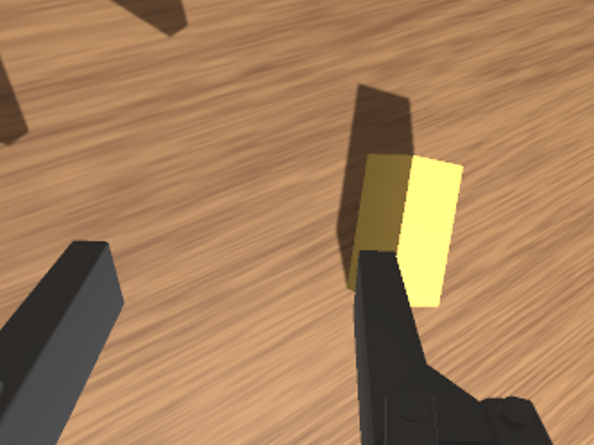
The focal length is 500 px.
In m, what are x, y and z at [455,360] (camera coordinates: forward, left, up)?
(0.237, -0.076, -0.066)

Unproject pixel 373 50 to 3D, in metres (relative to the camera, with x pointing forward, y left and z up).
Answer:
(0.191, -0.029, 0.064)

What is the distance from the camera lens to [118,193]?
0.153 m

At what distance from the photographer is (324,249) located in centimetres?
19.2

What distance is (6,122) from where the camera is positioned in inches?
5.41

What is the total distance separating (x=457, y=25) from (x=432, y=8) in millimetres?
15

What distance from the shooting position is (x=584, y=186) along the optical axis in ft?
0.880

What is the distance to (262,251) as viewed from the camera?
0.179 meters

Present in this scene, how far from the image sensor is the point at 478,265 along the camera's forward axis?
0.236m

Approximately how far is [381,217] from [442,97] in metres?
0.064

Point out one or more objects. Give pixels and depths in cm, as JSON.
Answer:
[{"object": "block", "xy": [408, 218], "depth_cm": 17.6}]

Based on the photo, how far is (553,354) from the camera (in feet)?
0.907

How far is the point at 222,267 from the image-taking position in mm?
173
